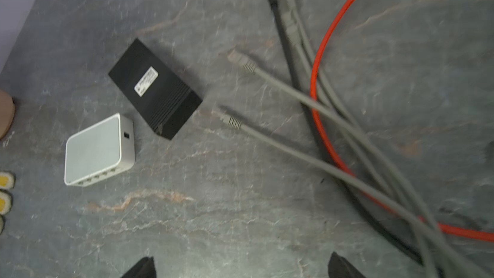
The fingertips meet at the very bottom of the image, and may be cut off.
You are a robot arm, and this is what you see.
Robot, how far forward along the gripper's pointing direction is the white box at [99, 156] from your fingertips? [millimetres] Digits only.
178
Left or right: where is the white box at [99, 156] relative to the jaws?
left
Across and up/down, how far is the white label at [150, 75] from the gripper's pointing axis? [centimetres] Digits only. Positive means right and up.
(-11.8, 5.4)
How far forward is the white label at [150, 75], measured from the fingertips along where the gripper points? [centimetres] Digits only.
22.0
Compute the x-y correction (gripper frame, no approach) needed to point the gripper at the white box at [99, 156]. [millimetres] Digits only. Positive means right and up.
(-188, -36)
